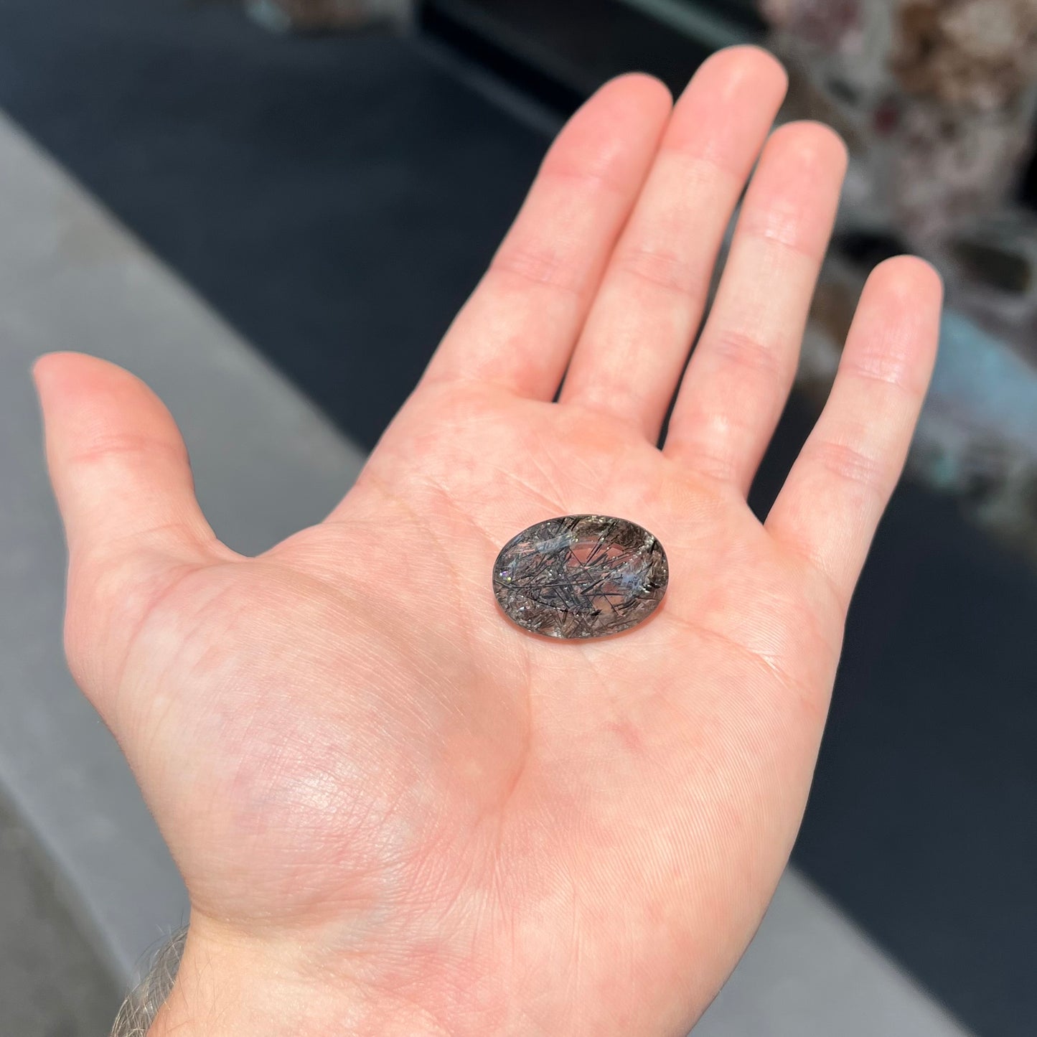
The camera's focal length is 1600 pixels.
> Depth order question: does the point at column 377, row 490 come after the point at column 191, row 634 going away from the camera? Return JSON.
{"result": true}
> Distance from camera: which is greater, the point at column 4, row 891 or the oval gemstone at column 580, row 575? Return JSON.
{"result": "point at column 4, row 891"}
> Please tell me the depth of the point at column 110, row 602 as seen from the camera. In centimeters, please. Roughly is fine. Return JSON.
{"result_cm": 26}
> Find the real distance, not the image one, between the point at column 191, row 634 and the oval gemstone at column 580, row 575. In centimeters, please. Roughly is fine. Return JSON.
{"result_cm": 7}
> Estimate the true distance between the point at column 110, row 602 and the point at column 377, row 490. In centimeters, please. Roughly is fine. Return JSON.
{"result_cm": 6}
